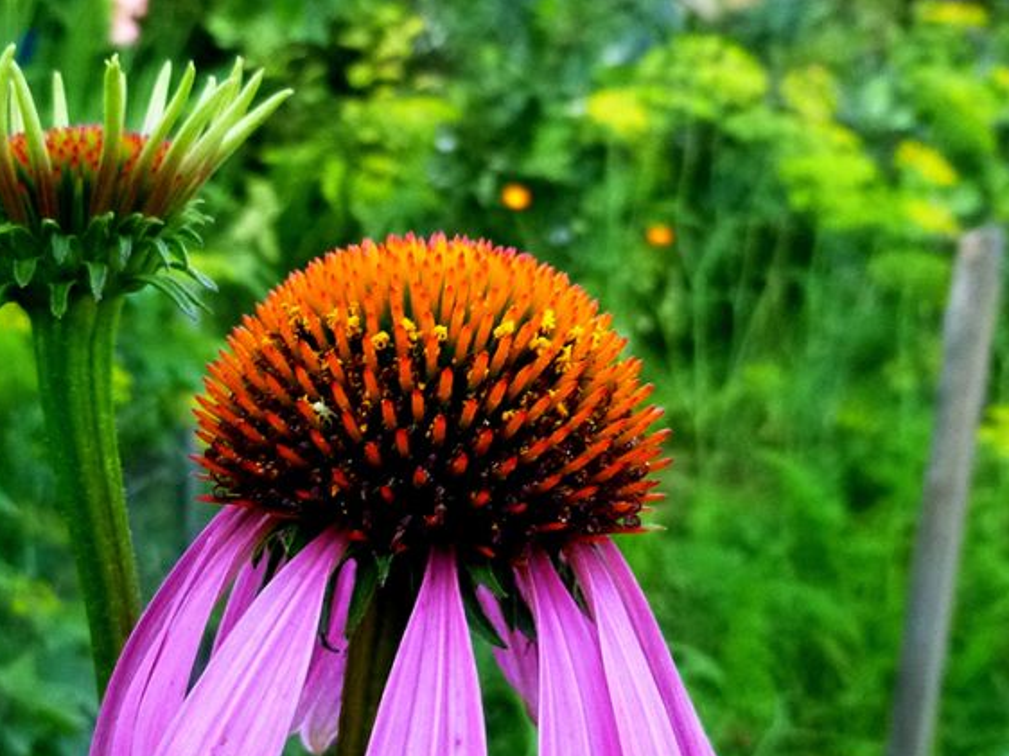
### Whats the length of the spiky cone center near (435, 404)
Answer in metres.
0.040 m.

